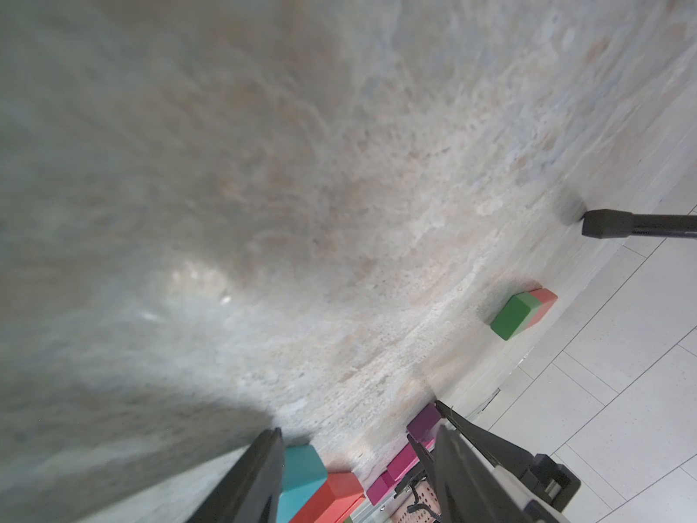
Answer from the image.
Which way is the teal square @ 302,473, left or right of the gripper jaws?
left
